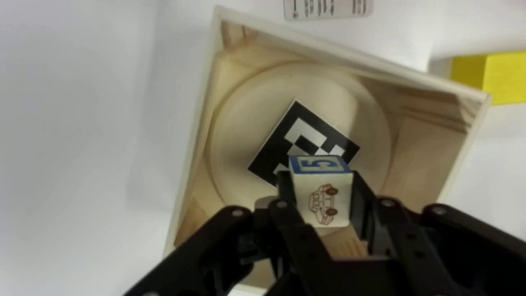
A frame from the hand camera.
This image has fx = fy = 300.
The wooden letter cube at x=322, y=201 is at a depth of 15 cm.
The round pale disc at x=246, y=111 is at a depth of 18 cm.
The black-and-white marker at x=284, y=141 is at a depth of 19 cm.
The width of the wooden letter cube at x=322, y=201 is 3 cm.
